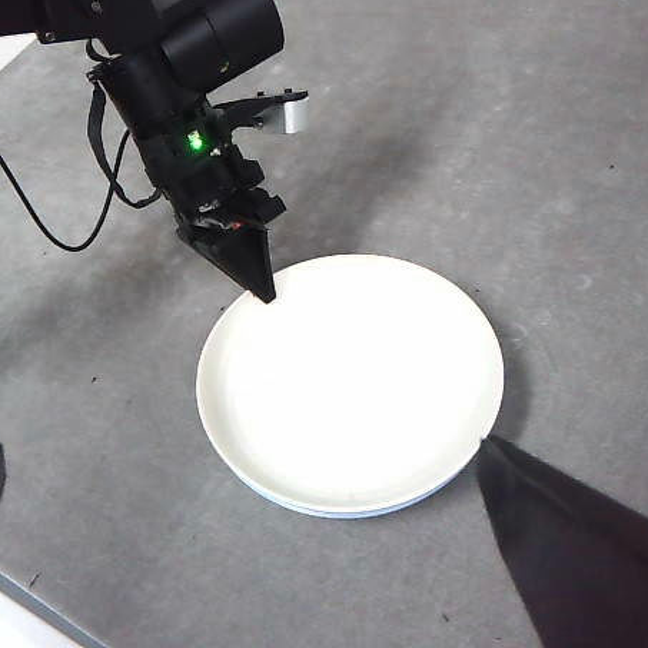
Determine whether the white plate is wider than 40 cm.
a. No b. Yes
a

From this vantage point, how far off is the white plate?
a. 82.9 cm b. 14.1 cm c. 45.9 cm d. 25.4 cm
c

